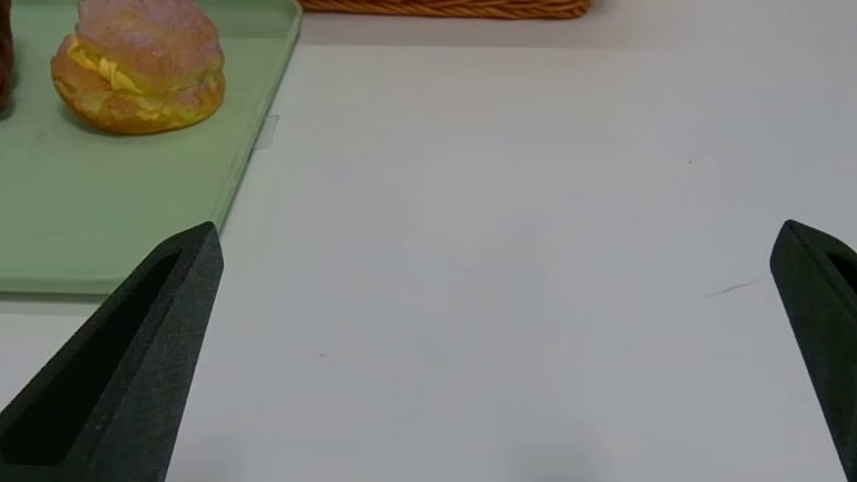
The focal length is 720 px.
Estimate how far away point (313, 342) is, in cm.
24.7
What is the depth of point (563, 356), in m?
0.24
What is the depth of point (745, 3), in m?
0.48
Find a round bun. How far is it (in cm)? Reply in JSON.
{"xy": [137, 64], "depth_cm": 31.7}
